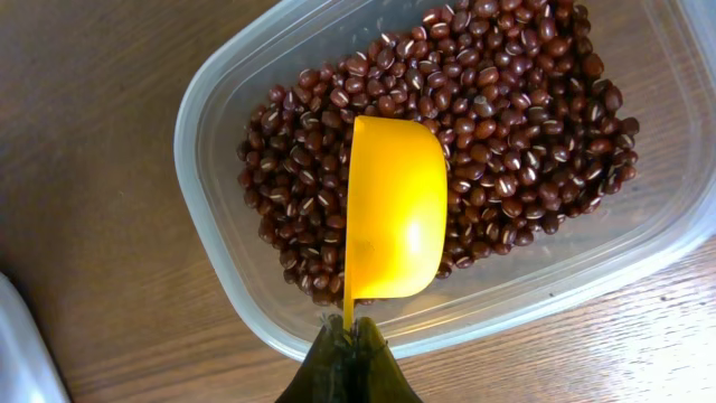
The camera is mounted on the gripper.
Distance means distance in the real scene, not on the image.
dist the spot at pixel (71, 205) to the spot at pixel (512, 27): 273 millimeters.
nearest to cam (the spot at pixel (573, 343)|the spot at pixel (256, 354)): The spot at pixel (573, 343).
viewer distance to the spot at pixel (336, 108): 141 millimeters.
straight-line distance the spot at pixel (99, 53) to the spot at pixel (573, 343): 310 millimeters.
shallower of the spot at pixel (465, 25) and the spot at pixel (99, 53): The spot at pixel (465, 25).
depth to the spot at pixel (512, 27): 129 millimeters.
